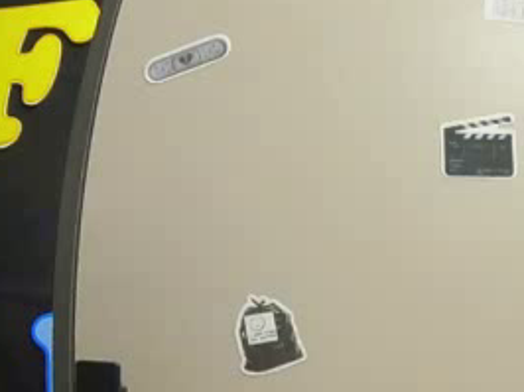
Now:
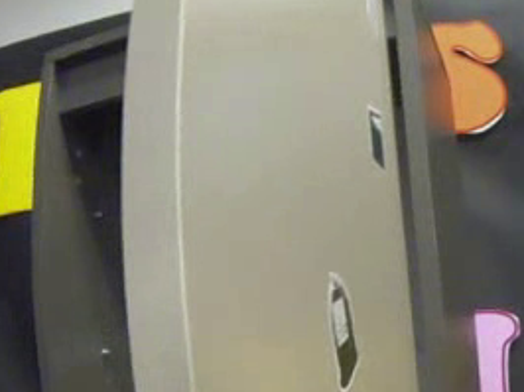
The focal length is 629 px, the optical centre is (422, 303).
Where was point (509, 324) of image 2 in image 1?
out of view
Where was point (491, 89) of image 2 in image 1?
out of view
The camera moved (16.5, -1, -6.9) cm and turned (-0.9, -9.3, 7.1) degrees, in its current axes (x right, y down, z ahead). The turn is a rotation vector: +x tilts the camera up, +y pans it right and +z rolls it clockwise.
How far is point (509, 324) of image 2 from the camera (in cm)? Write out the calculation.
Match in image 1: out of view, so can't triangulate
Depth ≈ 89.7 cm
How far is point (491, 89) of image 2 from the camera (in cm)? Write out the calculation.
Match in image 1: out of view, so can't triangulate
Depth ≈ 90.2 cm
